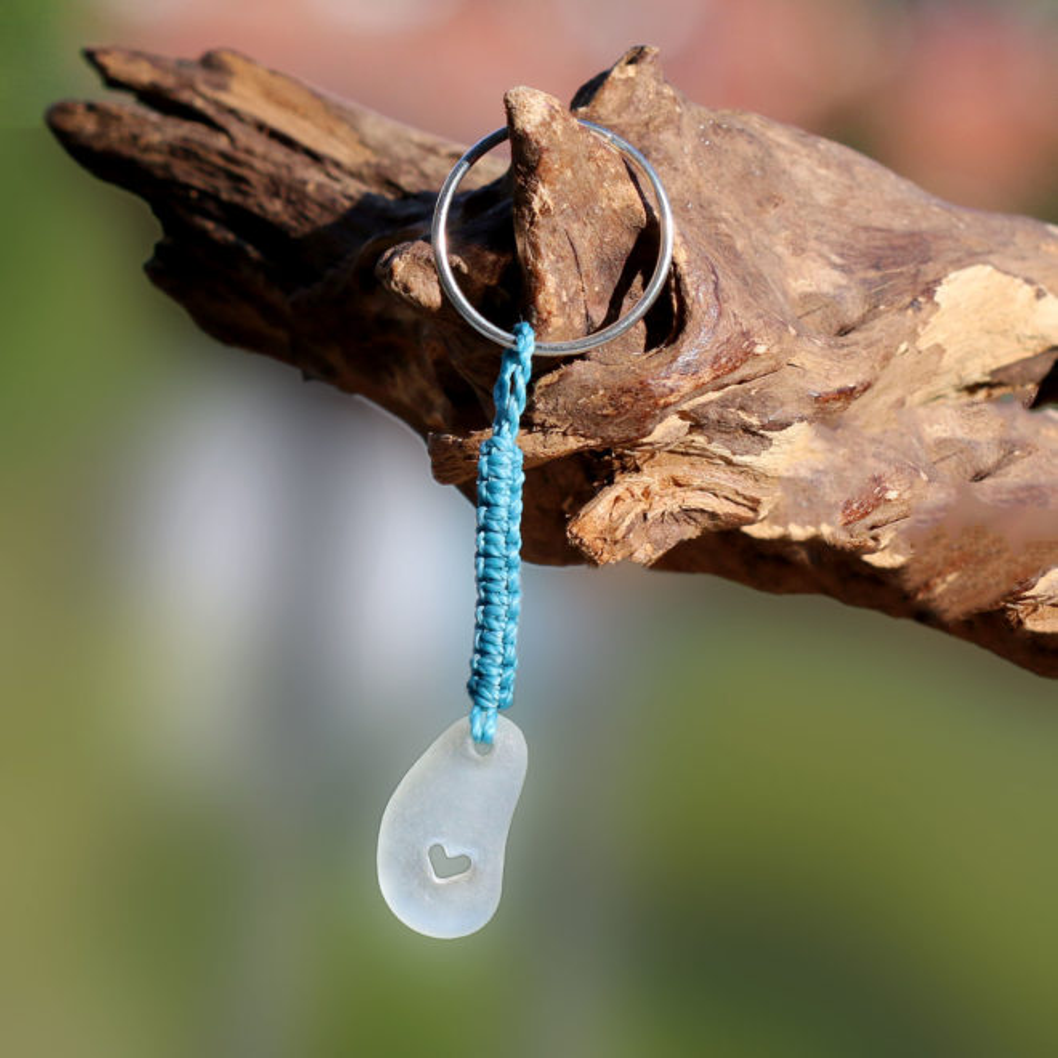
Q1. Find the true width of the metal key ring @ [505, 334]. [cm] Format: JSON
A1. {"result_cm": 3.0}

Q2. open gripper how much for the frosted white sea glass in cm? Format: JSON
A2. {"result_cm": 1.7}

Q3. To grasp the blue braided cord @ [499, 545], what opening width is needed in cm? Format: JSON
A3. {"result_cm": 0.5}

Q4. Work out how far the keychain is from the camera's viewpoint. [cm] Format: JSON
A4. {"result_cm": 22.6}

